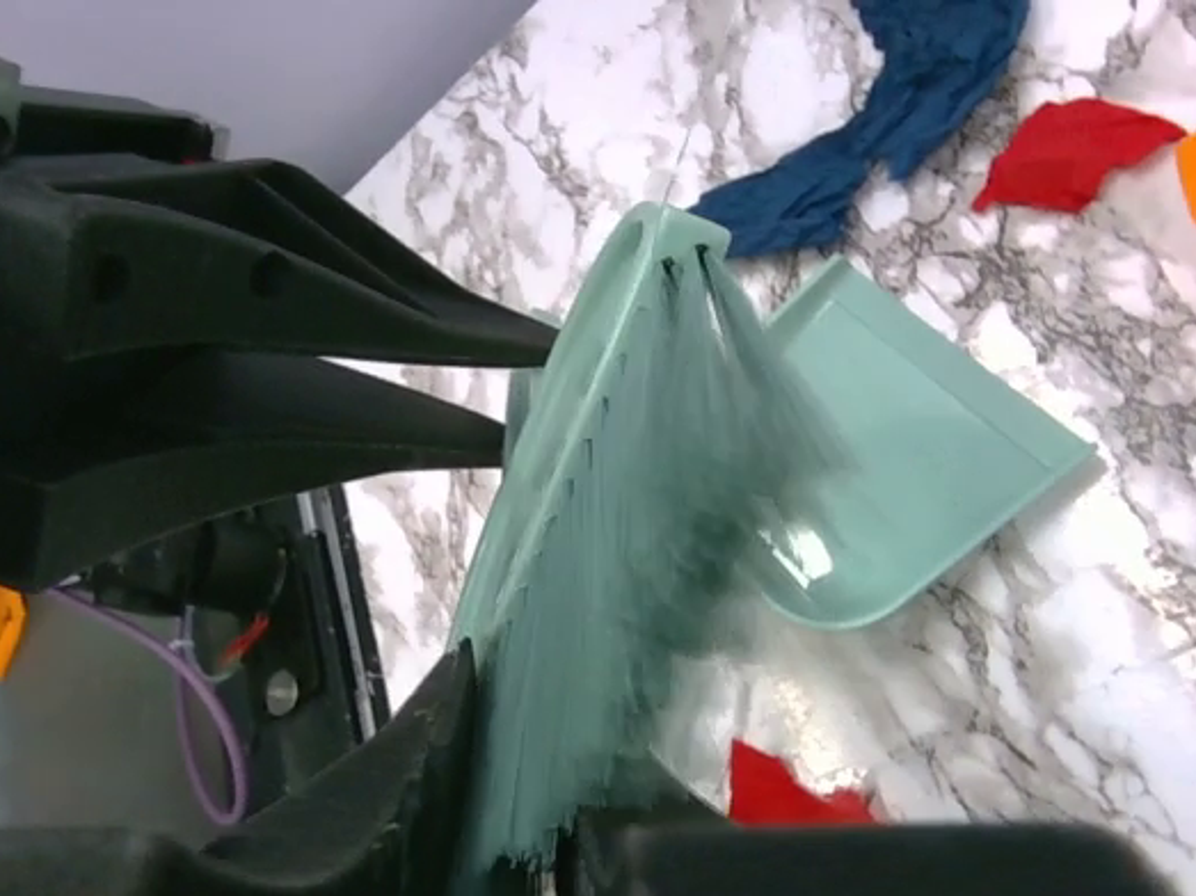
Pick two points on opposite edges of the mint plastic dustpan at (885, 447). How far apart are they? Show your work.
Physical size ≈ 12.9 cm
Edges: (771, 599), (960, 349)
Size in pixels = √((960 − 771)² + (599 − 349)²) = 313 px
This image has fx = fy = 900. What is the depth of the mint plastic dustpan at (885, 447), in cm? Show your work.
Distance from the camera = focal length × physical size / size in pixels = 900 × 12.9 / 313 = 37.1 cm
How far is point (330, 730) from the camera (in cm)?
55.6
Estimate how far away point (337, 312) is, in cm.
16.5
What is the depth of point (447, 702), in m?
0.119
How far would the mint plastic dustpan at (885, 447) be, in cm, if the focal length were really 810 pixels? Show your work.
Distance from the camera = focal length × physical size / size in pixels = 810 × 12.9 / 313 = 33.4 cm
